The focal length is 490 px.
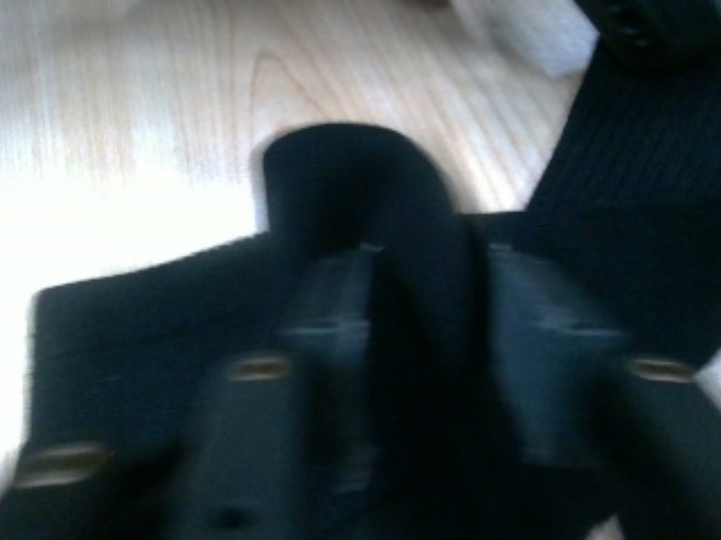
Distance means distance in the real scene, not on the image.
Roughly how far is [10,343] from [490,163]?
14.6 centimetres

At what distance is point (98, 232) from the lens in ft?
0.49

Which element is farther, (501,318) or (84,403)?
(84,403)

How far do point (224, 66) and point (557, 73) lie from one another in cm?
9.9

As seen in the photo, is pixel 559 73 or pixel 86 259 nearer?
pixel 559 73

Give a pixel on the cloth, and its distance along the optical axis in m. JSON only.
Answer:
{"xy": [379, 190], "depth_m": 0.111}

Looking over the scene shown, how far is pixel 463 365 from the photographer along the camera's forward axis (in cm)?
9.2

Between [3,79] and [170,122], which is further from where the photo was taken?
[3,79]

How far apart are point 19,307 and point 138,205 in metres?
0.05

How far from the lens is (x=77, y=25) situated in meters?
0.18

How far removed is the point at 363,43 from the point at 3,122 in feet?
0.42

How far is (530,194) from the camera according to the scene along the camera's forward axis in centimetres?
10.1

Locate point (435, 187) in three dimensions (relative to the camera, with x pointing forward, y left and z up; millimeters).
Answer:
(108, -17, 18)

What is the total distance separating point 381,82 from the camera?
5.46 inches

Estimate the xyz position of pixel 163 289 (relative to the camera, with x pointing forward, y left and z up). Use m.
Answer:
(0.119, 0.047, -0.005)

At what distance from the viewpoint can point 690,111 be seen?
9.4 cm

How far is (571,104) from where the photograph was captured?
0.401ft

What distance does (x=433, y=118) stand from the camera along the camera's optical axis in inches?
5.18
